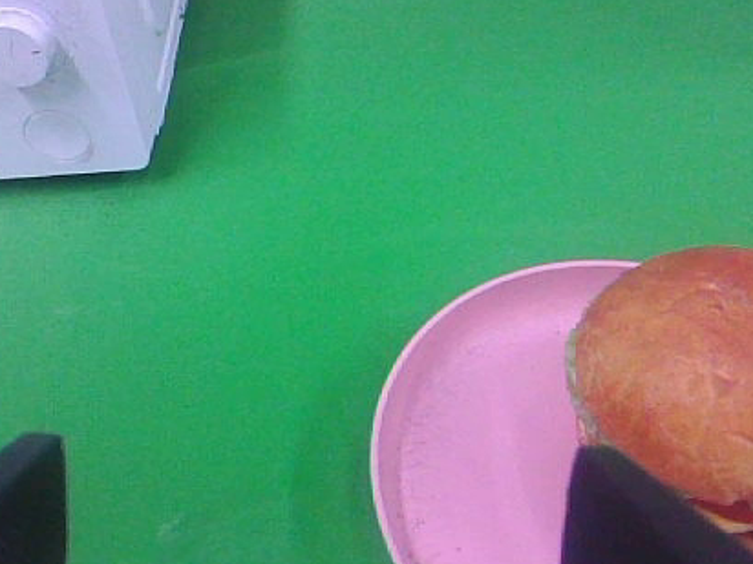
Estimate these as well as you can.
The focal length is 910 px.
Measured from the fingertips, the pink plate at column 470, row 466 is 27.8cm away.
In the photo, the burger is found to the right of the gripper.
